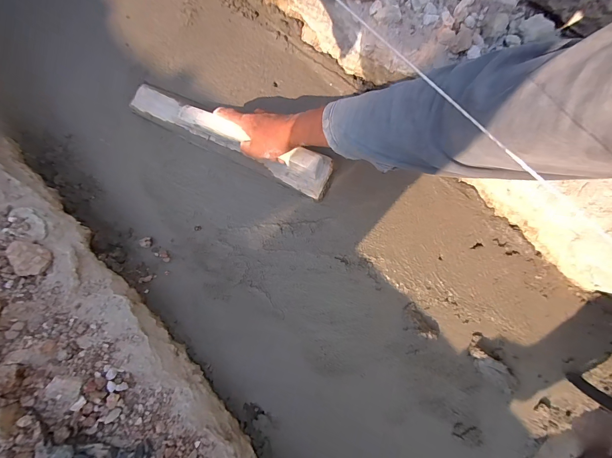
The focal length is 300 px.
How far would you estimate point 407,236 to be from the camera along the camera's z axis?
51.2 centimetres

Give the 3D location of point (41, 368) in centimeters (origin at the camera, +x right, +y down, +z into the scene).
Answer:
(-31.3, 16.5, 36.0)

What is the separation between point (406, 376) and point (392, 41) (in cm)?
50.6

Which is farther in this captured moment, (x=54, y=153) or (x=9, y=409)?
(x=54, y=153)

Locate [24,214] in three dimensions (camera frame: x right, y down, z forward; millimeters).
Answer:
(-384, -20, 416)

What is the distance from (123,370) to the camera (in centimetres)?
39.3

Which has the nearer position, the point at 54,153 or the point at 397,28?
the point at 397,28

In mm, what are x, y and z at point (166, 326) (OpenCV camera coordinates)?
(-217, 152, 473)

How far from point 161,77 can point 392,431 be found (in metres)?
0.712

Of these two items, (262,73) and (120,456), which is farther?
(262,73)

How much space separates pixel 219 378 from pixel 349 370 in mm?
199

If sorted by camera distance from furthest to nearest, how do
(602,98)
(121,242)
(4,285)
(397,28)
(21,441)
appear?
(121,242), (397,28), (4,285), (21,441), (602,98)

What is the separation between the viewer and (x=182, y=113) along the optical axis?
52.4 cm

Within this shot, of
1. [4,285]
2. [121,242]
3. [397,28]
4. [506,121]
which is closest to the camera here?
[506,121]

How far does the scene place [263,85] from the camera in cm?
56.7

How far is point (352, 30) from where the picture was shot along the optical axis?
485 mm

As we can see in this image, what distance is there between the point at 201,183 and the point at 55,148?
264 millimetres

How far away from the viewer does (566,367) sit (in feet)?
1.493

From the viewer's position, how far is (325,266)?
0.505 metres

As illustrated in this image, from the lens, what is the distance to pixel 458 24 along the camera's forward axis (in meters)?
0.425

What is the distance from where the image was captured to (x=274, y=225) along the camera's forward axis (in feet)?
1.706

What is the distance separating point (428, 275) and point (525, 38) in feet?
1.177

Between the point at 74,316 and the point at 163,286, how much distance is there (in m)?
0.118
